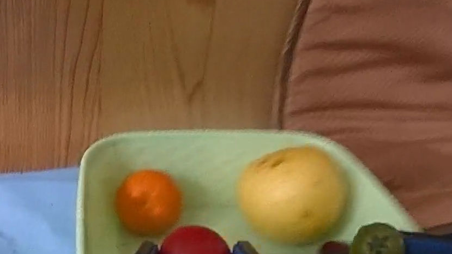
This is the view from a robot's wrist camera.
Side to side, the width of the yellow fruit is about 6.3 centimeters.
The distance from the camera to the orange tomato comes out to 22.6 centimeters.
